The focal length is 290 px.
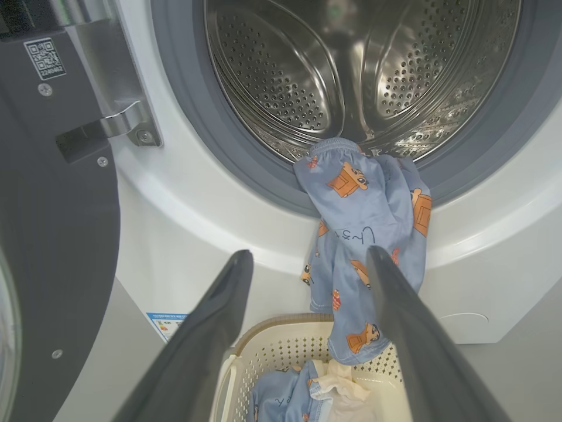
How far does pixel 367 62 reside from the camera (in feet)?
1.545

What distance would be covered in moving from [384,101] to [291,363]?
1.558ft

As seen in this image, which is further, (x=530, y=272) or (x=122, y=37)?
(x=530, y=272)

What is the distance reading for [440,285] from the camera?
0.352 metres

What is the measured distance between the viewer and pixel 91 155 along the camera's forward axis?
206 millimetres

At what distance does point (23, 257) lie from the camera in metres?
0.180

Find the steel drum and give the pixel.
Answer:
[318, 77]

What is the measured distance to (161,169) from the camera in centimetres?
27.6

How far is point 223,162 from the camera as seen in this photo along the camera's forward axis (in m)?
0.269

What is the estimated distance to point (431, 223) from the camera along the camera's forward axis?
308mm

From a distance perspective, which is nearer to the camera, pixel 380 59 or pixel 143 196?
pixel 143 196

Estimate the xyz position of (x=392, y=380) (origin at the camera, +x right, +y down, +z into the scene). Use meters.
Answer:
(0.174, 0.266, 0.439)

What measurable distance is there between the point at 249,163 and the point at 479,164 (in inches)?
8.51

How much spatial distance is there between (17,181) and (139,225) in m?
0.146

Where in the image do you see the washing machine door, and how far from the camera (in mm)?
(26, 234), 179 mm

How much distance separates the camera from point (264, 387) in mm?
395

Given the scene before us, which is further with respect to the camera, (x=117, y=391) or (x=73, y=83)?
(x=117, y=391)

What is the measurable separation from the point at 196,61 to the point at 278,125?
13.84 inches

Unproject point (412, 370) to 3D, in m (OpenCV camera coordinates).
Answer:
(0.030, 0.036, 0.063)
